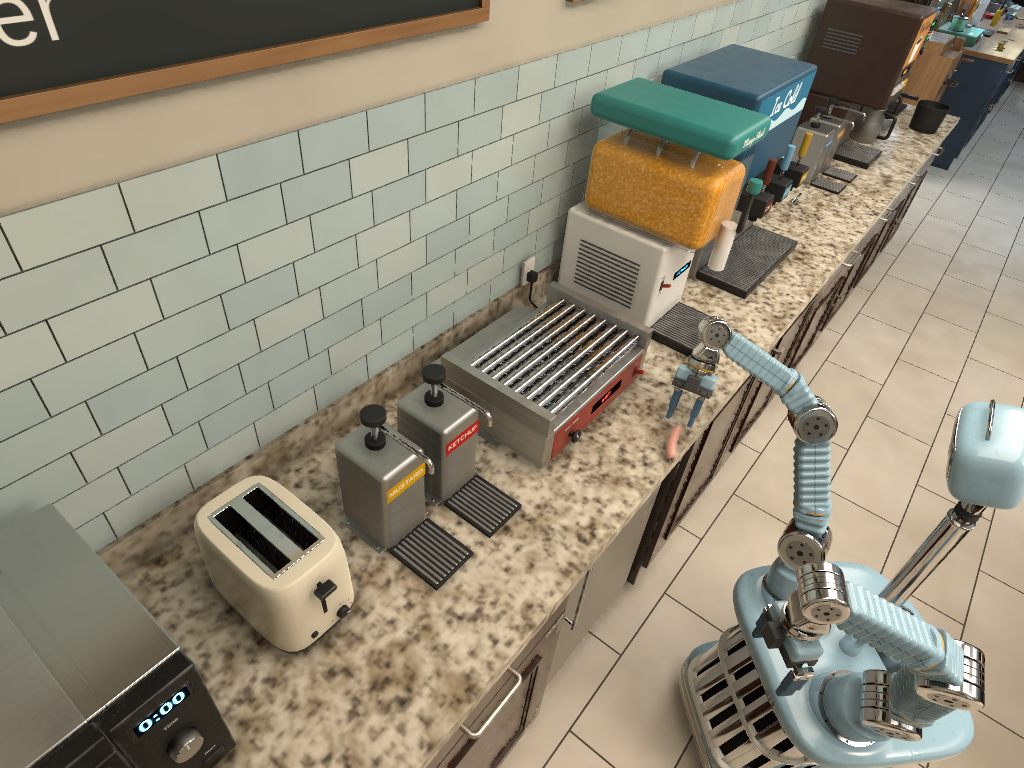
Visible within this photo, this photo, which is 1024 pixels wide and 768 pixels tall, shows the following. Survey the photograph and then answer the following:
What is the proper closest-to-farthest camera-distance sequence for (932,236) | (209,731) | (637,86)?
1. (209,731)
2. (637,86)
3. (932,236)

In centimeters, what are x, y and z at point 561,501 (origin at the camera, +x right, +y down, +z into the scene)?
(11.0, 26.0, 143.8)

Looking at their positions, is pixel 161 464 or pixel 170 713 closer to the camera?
pixel 170 713

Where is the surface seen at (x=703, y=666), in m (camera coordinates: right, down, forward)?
(0.560, 0.826, 1.899)

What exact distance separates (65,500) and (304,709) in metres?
0.522

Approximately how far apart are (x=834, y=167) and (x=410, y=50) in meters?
2.538

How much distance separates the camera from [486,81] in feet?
4.615

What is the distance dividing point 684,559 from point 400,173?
1.766 meters

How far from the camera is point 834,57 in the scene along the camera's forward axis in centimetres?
290.5

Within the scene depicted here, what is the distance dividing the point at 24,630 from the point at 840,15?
3435 millimetres

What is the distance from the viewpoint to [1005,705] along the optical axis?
82.60 inches

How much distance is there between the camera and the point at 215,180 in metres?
1.016

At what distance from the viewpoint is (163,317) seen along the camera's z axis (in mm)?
1062

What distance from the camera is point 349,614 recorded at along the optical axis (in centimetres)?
120.1

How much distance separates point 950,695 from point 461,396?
95.9 cm

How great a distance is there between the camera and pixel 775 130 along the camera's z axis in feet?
6.683

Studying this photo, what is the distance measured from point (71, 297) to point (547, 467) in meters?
0.972

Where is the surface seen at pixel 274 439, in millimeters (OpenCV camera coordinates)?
(-512, 120, 1401)

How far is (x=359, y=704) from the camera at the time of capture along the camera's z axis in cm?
108.4

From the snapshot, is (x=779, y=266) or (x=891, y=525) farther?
(x=891, y=525)

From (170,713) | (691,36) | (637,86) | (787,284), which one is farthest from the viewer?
(787,284)

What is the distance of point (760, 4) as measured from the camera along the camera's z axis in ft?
7.860

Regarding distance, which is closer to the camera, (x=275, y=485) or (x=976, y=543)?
(x=275, y=485)
